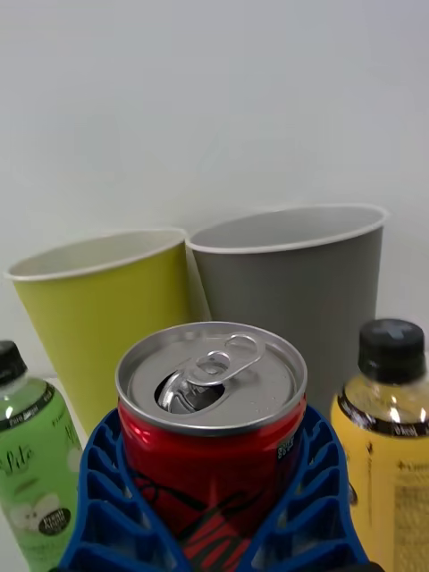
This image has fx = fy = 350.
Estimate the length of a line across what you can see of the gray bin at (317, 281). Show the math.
True span ≈ 17.0 cm
Opposite edges: (206, 293), (374, 313)
Span in pixels = √((374 - 206)² + (313 - 293)²) = 169 px
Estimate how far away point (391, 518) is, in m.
0.18
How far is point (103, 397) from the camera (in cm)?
37.0
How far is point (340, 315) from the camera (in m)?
0.31
